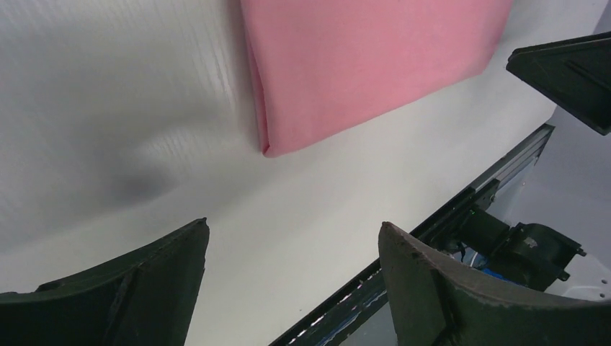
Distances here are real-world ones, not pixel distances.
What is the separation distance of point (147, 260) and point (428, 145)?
0.282 meters

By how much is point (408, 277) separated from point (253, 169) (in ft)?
0.367

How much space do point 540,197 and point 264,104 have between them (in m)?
0.767

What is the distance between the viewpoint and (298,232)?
246 mm

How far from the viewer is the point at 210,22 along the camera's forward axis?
130mm

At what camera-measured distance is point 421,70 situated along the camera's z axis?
0.236m

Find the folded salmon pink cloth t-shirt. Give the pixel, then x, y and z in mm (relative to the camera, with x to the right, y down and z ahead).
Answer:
(360, 65), at (32, -70, 195)

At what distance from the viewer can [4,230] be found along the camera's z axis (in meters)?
0.121

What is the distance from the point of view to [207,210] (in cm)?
18.0

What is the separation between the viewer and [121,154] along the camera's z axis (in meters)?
0.134

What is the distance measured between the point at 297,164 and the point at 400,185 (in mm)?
149

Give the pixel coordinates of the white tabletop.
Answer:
[108,94]

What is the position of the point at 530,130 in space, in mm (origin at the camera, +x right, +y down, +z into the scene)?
(379, -79, 526)

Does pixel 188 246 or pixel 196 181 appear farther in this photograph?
pixel 196 181

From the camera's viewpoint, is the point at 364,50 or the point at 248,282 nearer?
the point at 364,50

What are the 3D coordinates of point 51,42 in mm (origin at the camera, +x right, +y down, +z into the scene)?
(-87, -45, 103)

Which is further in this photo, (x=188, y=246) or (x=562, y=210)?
(x=562, y=210)

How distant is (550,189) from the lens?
670 millimetres

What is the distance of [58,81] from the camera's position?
0.357 ft
